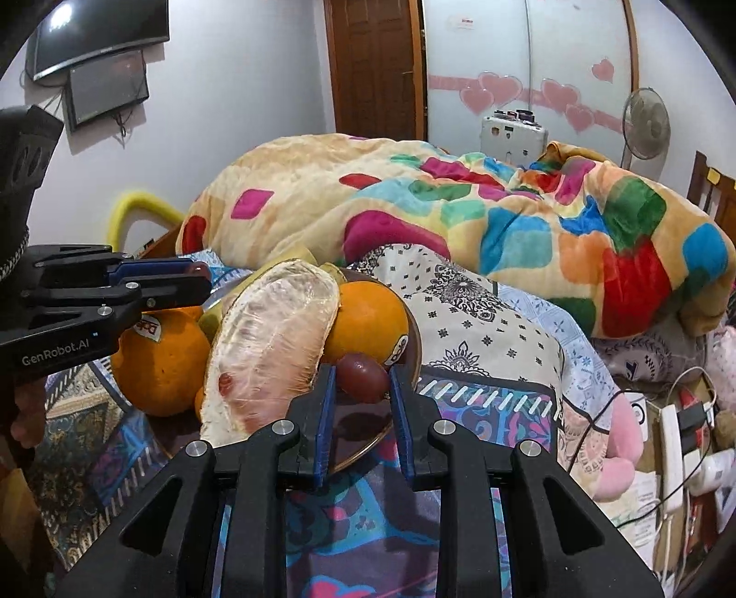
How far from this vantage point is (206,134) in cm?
120.6

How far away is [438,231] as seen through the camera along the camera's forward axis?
404 millimetres

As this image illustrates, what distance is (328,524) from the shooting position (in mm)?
109

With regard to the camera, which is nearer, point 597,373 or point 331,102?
point 597,373

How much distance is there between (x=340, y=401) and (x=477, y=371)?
0.297 feet

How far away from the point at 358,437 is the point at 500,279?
0.33 m

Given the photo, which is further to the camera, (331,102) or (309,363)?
(331,102)

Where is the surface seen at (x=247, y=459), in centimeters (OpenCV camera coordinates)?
(-2.9, 3.9, 6.1)

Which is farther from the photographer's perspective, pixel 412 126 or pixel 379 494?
pixel 412 126

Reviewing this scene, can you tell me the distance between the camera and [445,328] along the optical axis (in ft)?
0.64

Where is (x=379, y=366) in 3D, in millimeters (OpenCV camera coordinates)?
(9, 27, 121)

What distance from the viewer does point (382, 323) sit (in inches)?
5.77

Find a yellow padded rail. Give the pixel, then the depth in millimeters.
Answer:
(123, 209), 868 millimeters

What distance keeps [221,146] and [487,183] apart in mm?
1471

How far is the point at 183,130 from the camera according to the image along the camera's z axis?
1055 millimetres

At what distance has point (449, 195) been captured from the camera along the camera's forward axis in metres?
0.51

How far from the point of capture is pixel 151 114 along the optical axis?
32.97 inches

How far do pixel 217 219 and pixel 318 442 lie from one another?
665mm
